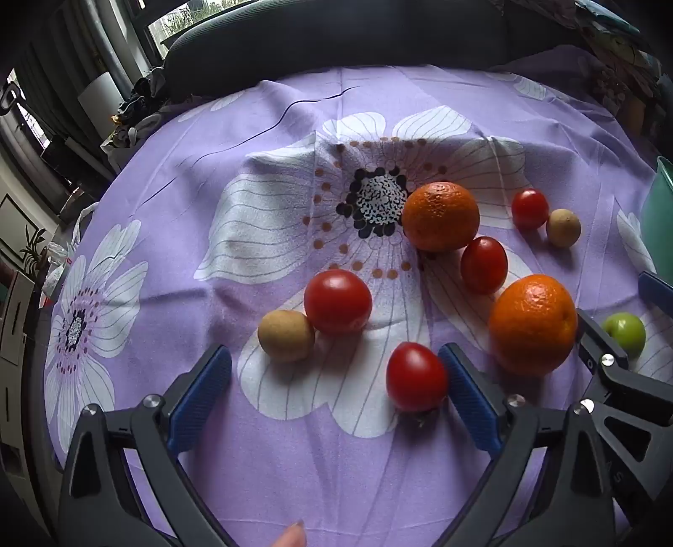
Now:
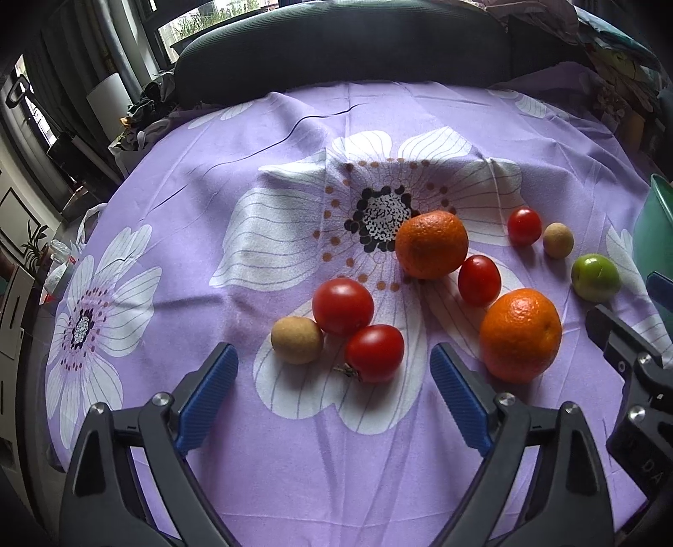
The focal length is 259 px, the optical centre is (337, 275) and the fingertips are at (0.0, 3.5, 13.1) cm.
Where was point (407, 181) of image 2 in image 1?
[403, 161]
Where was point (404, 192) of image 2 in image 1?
[399, 173]
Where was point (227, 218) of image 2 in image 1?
[214, 207]
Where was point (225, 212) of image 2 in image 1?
[212, 202]
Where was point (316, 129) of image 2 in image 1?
[307, 113]
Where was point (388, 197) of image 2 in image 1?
[383, 178]
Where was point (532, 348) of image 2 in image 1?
[552, 340]
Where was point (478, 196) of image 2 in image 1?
[480, 176]
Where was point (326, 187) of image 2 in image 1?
[315, 170]
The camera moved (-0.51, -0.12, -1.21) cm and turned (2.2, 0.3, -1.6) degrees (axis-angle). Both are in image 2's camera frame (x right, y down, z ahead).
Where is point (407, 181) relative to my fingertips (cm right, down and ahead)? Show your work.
In image 1: (403, 161)
Lens distortion: small
Without the rotation = (403, 161) rotated by (-2.2, -0.3, 1.6) degrees = (403, 175)
Disparity in y = 175 − 181 = -6 px, too small to triangulate
Depth ≈ 16.9 cm
Right of the camera ≈ 5.0 cm
Down from the camera ≈ -6.7 cm
From the fingertips = (right, down, depth) − fingertips = (5.0, -6.7, 16.9) − (0.0, 3.5, 13.1) = (5.0, -10.2, 3.8) cm
Between the fingers? no
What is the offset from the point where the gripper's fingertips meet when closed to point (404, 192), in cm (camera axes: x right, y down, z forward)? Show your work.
In image 1: (399, 173)
Lens distortion: small
Without the rotation = (399, 173) rotated by (-2.2, -0.3, 1.6) degrees = (399, 186)
Disparity in y = 186 − 192 = -6 px, too small to triangulate
Depth ≈ 16.8 cm
Right of the camera ≈ 4.6 cm
Down from the camera ≈ -5.8 cm
From the fingertips = (right, down, depth) − fingertips = (4.6, -5.8, 16.8) − (0.0, 3.5, 13.1) = (4.6, -9.3, 3.7) cm
Between the fingers? no
